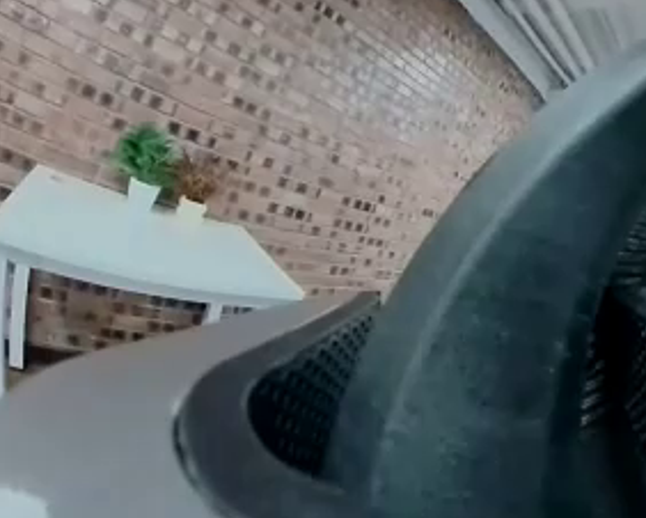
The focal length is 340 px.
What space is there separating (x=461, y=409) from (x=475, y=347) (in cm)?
1.8

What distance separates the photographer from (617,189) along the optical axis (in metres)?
0.06

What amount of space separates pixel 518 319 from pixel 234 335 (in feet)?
0.22

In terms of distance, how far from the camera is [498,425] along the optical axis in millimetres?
86

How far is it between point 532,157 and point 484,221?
0.060 ft

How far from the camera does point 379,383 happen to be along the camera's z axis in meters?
0.09

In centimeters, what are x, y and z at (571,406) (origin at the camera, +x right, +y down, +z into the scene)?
(6.6, 5.0, 8.8)

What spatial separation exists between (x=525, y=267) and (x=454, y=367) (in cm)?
2.8

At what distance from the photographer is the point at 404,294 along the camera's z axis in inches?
3.27

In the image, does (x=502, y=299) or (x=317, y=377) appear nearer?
(x=502, y=299)

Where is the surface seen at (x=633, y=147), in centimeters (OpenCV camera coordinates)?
(7.0, -2.1, 5.5)

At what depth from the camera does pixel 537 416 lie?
8.7cm

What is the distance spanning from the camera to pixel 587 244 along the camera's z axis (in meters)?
0.07

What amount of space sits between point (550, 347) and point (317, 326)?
0.199 feet

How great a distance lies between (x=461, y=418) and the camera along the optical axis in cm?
8.4

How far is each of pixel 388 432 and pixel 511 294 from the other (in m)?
0.04

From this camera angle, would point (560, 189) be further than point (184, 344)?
No

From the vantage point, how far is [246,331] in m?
0.10

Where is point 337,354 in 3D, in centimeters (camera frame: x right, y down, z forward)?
(0.4, 2.7, 10.6)

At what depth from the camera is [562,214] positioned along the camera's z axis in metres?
0.06

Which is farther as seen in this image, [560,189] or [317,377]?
[317,377]
